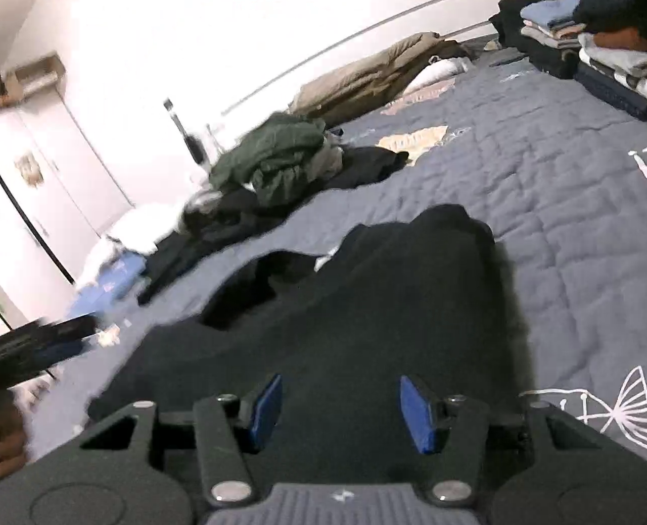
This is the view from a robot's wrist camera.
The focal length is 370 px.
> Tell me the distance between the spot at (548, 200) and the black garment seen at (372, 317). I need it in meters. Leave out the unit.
0.211
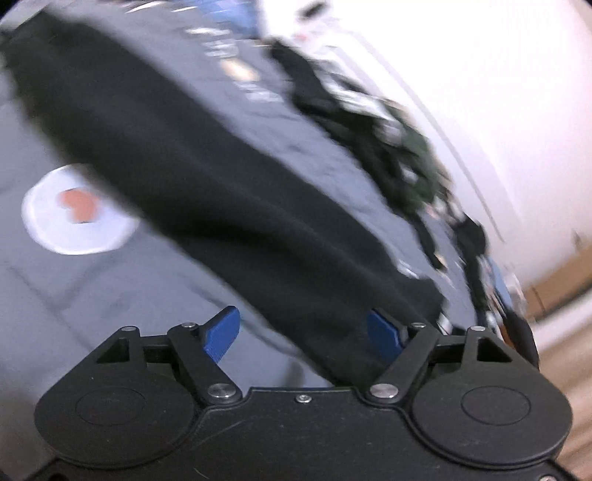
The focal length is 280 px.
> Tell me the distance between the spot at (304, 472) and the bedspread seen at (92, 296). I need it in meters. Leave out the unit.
0.118
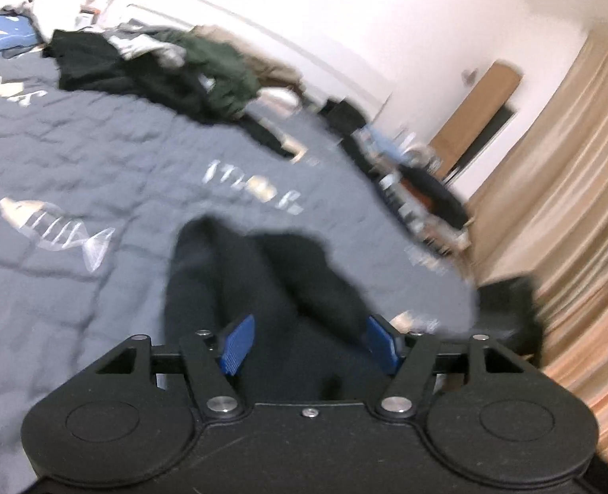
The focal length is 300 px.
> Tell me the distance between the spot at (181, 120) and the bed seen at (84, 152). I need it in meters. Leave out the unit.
0.288
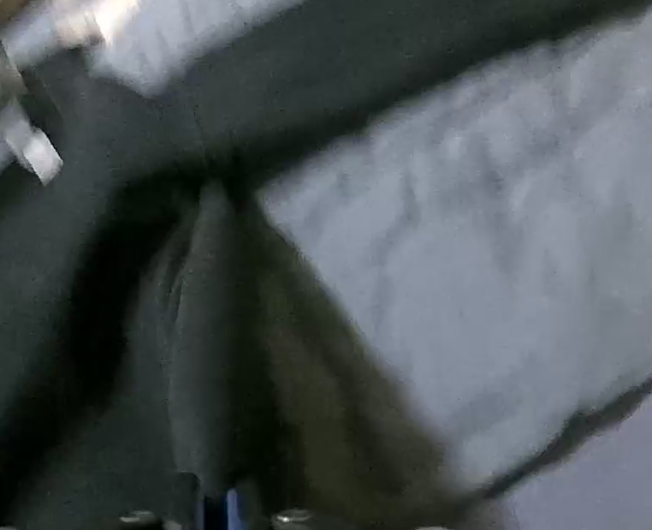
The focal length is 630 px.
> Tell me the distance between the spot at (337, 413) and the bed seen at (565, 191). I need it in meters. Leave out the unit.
0.127
